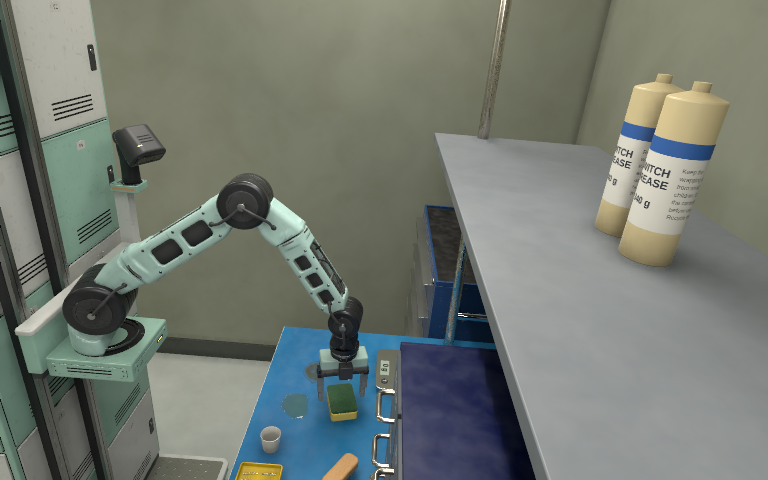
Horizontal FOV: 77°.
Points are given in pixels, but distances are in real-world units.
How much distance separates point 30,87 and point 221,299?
1.556 meters

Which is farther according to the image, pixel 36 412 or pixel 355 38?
pixel 355 38

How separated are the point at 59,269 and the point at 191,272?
129.3 centimetres

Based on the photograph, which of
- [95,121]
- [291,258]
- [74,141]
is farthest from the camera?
[95,121]

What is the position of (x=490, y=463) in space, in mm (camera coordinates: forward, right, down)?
(678, 150, 314)

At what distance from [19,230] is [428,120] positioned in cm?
147.0

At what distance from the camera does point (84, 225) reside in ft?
3.932

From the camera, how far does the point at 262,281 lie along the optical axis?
236.0 cm

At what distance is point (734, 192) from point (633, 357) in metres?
0.909

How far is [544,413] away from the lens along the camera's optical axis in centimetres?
35.6

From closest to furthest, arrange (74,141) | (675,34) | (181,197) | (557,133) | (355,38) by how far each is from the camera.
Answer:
(74,141) < (675,34) < (355,38) < (557,133) < (181,197)

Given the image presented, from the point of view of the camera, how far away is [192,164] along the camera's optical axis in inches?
83.53

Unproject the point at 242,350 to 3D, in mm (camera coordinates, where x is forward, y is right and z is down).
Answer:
(2523, -740, 578)

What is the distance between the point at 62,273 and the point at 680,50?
168.6cm

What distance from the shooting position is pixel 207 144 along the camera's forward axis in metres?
2.083

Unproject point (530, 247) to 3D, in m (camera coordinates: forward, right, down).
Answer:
(0.627, 0.190, 0.010)

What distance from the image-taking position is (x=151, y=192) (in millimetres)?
2181

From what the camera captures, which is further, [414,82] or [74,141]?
[414,82]

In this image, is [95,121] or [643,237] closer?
[643,237]

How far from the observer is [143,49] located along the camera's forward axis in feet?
6.325

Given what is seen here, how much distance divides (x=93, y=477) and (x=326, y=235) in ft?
4.126

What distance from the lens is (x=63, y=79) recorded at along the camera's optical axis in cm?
107.6

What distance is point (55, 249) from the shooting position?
1.056 meters
